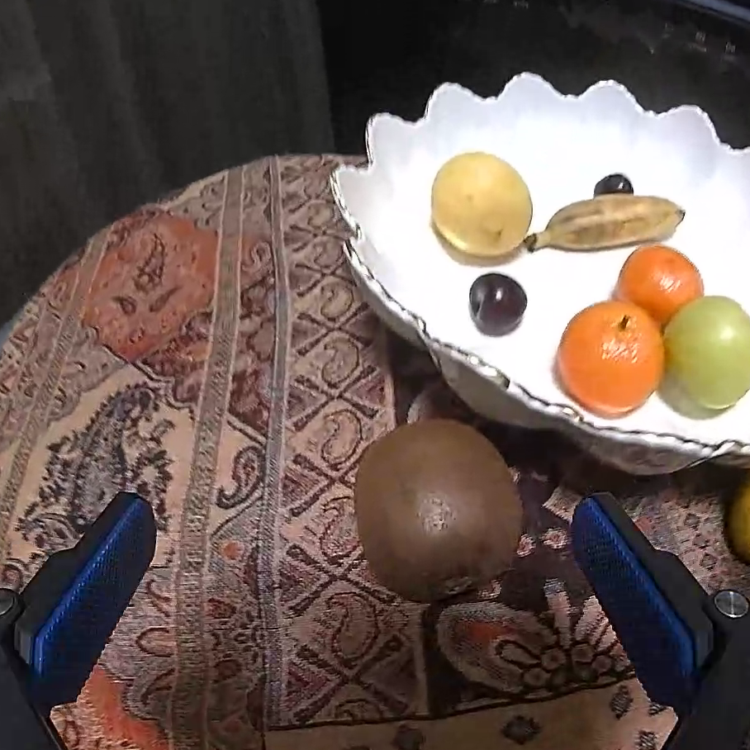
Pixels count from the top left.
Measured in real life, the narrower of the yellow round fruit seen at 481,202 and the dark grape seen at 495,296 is the dark grape.
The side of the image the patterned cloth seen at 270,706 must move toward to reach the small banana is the right.
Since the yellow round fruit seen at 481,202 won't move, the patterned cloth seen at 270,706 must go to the right in the image to meet it.
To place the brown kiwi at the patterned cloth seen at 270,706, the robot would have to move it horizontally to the left in the image.
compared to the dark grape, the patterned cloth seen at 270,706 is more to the left in this shot.
